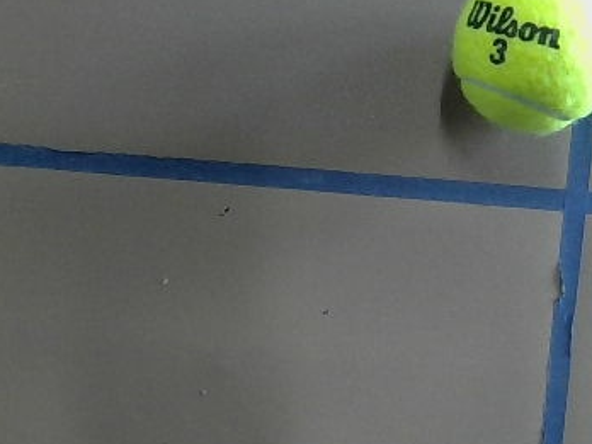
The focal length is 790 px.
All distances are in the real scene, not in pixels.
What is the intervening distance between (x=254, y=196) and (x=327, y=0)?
94 mm

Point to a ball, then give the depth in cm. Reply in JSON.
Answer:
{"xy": [538, 46], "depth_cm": 28.8}

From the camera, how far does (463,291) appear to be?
0.35 meters

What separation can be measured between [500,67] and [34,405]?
0.26 m

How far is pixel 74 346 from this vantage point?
14.43 inches

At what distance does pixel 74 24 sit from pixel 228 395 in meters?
0.18

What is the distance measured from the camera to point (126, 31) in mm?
363

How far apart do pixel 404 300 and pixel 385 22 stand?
0.13 meters

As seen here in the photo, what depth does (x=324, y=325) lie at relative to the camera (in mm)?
359

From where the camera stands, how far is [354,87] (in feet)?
1.17

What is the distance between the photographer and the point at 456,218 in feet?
1.17

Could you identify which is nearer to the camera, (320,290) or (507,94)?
(507,94)

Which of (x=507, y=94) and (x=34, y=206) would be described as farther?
(x=34, y=206)

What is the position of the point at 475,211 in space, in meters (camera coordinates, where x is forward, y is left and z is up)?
(0.354, -0.082, 0.005)

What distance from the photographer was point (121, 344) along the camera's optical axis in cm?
36.5

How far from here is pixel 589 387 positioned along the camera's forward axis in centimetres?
35.2

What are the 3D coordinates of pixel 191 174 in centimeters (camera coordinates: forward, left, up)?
(36.2, 4.7, 2.2)
